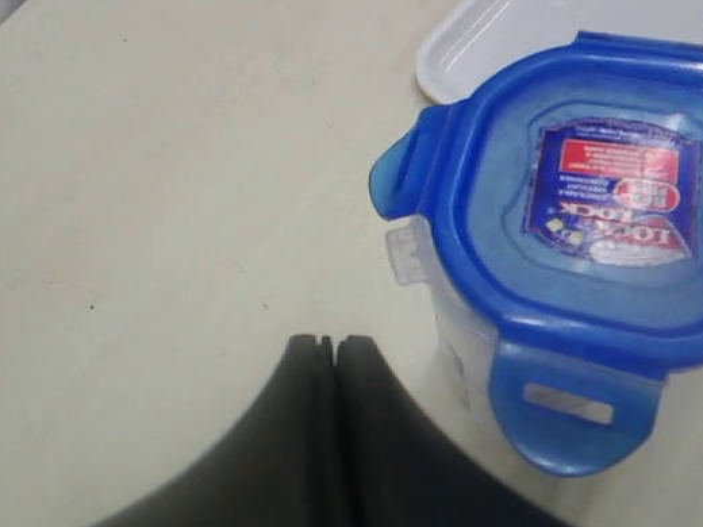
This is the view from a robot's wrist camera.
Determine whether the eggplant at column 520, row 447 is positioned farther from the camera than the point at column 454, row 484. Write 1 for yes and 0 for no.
not in the image
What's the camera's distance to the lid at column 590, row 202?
15.4 centimetres
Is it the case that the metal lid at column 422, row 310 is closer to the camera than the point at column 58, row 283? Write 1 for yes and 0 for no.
not found
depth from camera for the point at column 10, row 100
43.0 centimetres
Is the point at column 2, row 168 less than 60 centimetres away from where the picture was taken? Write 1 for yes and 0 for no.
1
